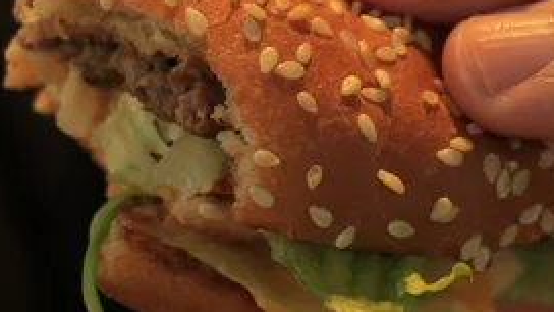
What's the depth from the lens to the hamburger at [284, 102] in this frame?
19.7 centimetres
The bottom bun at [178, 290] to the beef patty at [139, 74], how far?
3.1 centimetres
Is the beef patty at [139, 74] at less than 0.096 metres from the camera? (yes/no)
No
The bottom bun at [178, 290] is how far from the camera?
21.7 centimetres
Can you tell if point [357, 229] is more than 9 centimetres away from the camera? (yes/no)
Yes
